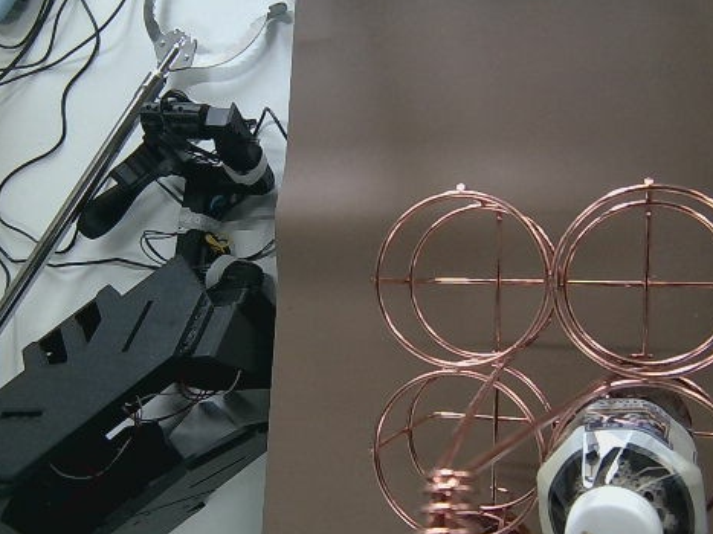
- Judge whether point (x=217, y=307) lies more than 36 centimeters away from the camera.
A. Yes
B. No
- A.
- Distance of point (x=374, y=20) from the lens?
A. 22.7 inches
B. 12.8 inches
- A.
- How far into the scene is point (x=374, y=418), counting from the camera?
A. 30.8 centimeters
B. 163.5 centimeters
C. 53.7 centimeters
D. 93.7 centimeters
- C.
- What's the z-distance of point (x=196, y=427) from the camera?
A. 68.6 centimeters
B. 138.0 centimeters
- A.
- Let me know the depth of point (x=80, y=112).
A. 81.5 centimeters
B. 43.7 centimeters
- A.
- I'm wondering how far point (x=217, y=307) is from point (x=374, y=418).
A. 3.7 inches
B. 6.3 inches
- B.
